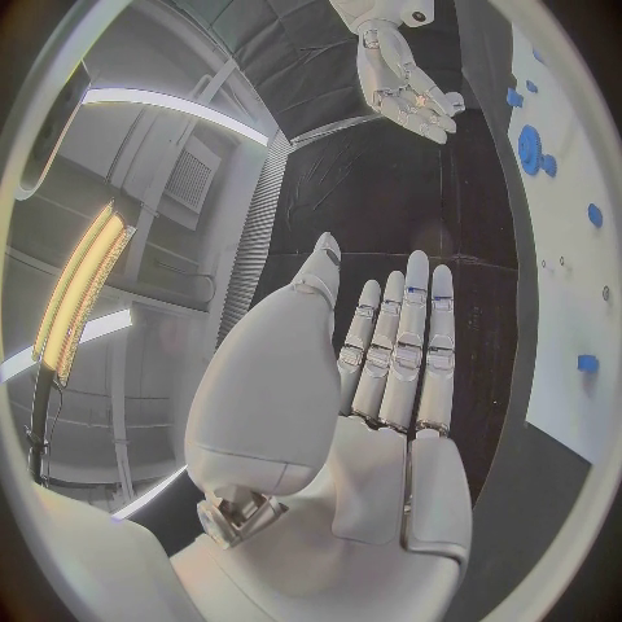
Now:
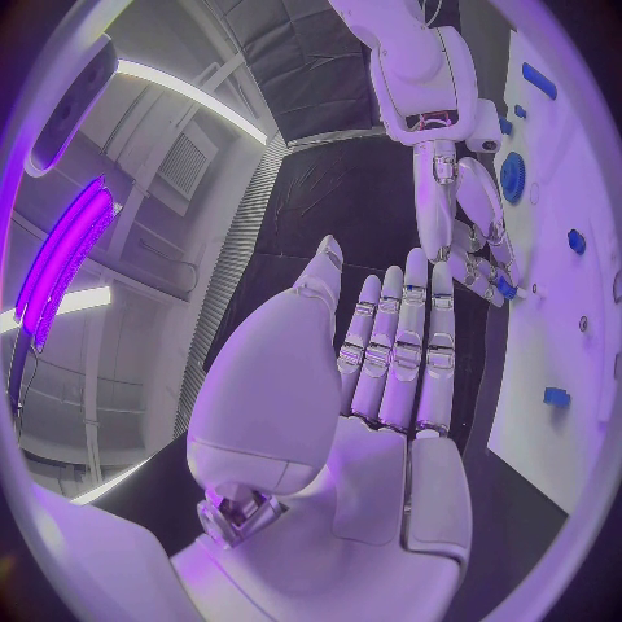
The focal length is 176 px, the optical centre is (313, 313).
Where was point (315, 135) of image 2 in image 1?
[317, 128]
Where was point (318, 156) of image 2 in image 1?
[322, 148]
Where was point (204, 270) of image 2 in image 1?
[220, 279]
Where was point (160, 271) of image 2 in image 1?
[177, 286]
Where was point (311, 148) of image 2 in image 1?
[315, 141]
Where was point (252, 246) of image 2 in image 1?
[266, 249]
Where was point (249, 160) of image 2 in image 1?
[253, 163]
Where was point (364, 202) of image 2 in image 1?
[376, 188]
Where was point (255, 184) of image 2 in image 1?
[263, 187]
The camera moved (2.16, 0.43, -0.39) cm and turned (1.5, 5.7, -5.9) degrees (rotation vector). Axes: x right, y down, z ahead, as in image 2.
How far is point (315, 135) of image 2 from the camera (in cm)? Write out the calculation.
In image 1: (317, 128)
Lens distortion: small
With the camera's turn undone = (317, 128) rotated by (-1.5, -5.7, 5.9) degrees = (318, 138)
Disparity in x = 318 − 315 = 3 px, too small to triangulate
Estimated depth ≈ 106.9 cm
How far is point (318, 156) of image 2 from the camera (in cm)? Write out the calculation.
In image 1: (322, 148)
Lens distortion: too large to triangulate
Estimated depth ≈ 104.5 cm
